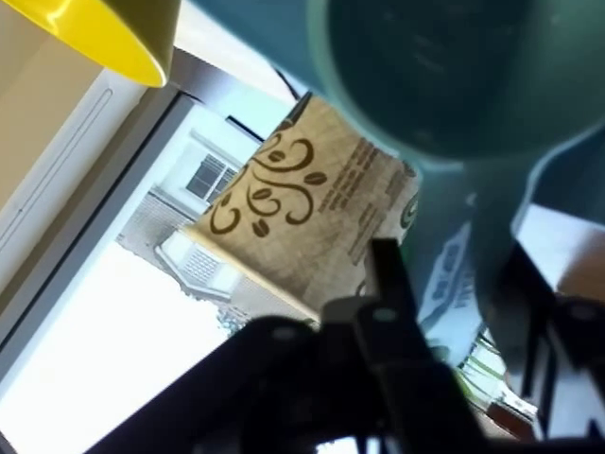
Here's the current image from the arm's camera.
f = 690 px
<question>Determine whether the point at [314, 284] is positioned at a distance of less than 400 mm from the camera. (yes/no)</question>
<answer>yes</answer>
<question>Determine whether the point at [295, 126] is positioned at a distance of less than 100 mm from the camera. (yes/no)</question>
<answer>no</answer>
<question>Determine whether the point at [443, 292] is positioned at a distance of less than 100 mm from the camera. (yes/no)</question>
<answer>no</answer>
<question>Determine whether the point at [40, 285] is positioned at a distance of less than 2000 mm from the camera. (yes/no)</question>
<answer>yes</answer>
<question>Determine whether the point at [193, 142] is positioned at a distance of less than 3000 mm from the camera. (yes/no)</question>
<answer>yes</answer>
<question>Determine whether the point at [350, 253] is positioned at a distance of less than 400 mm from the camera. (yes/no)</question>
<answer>yes</answer>
